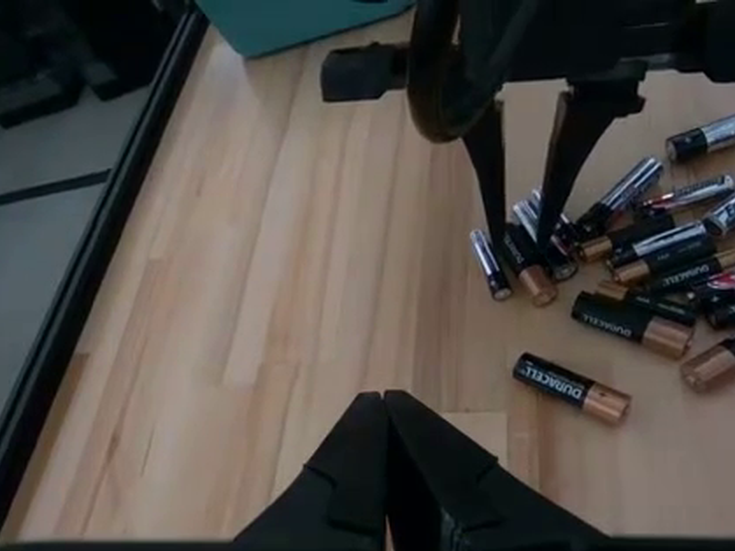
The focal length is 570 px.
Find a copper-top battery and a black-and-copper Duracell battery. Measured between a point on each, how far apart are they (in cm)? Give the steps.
Copper-top battery: pixel (616, 318), depth ≈ 25.1 cm
Black-and-copper Duracell battery: pixel (604, 402), depth ≈ 23.4 cm
Gap across the image ≈ 3.8 cm
Depth gap = 25.1 − 23.4 = 1.7 cm
Straight-line distance = √(gap across the image² + depth gap²) = √(3.8² + 1.7²) = 4.2 cm
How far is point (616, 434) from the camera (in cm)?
23.7
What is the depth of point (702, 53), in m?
0.204
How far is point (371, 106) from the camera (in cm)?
41.3
